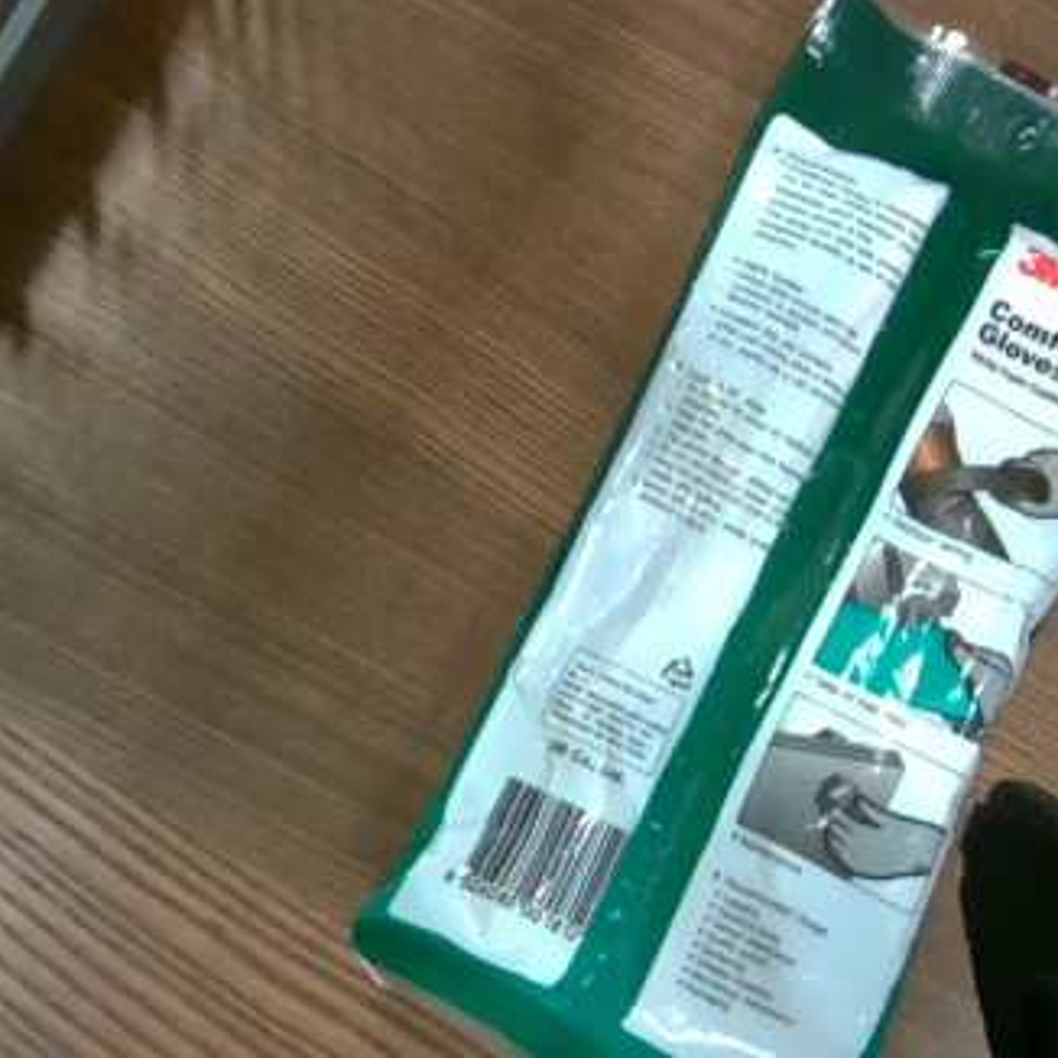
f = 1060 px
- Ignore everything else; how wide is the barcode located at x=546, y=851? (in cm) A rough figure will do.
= 3
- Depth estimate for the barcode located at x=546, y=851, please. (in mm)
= 268
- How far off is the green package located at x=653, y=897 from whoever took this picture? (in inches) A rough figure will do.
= 11
